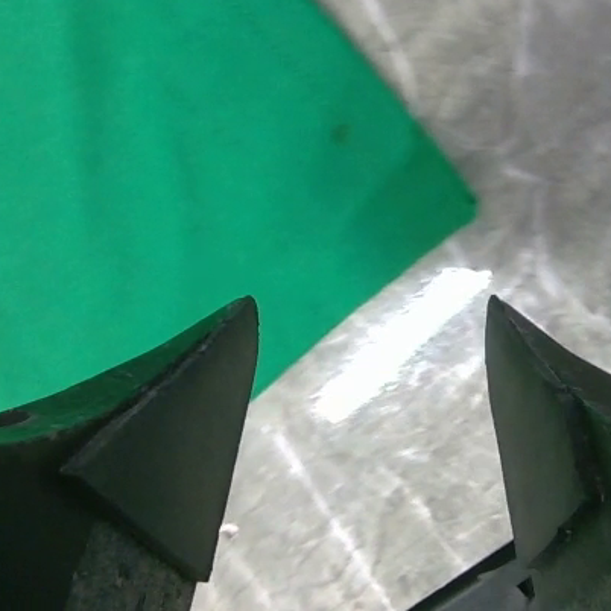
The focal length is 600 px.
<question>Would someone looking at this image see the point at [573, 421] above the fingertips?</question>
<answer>no</answer>
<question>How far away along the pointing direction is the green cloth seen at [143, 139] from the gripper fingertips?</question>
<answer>5.8 cm</answer>
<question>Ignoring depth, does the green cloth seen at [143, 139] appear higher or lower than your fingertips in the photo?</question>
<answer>higher</answer>
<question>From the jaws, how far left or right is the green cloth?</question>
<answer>7.0 cm to the left</answer>
